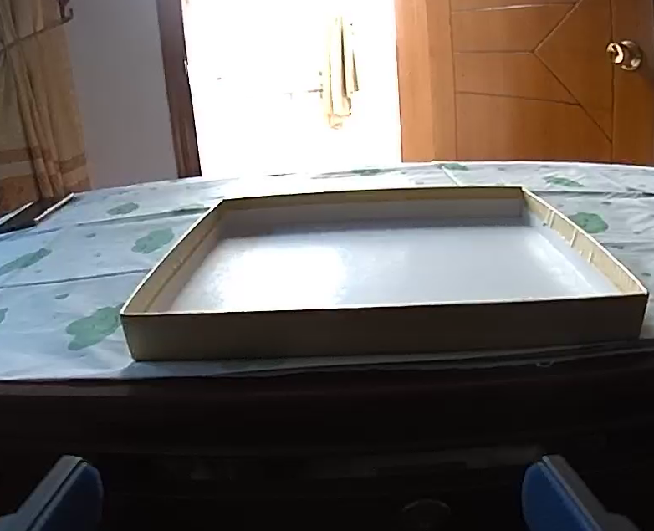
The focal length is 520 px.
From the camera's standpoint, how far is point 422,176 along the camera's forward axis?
2.235 ft

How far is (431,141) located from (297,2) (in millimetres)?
1784

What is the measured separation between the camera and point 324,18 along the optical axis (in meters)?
2.89

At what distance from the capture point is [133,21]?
1.13 meters

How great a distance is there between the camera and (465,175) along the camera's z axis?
2.242 ft

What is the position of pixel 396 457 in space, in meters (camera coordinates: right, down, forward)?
(0.038, 0.103, 0.261)

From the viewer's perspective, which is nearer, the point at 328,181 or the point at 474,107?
the point at 328,181

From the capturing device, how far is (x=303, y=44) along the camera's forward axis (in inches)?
114.96

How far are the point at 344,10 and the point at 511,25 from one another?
2055 millimetres

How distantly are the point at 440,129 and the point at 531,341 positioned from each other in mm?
1376

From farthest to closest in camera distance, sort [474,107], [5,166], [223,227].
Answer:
[474,107] → [5,166] → [223,227]

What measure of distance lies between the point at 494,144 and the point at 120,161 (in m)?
1.00

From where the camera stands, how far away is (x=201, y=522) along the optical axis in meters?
0.27

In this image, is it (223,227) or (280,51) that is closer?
(223,227)

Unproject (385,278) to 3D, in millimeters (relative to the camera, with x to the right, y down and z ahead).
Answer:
(42, 9, 366)

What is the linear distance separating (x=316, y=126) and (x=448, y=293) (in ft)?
9.51

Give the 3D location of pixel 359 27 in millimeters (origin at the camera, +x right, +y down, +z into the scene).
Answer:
(210, -1510, 2984)

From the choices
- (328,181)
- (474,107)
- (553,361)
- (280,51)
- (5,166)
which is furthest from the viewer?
(280,51)

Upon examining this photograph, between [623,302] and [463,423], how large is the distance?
0.11 meters

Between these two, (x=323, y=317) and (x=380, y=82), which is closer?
(x=323, y=317)

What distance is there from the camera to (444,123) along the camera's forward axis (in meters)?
1.51

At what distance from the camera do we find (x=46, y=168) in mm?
1060

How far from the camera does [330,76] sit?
297.6cm
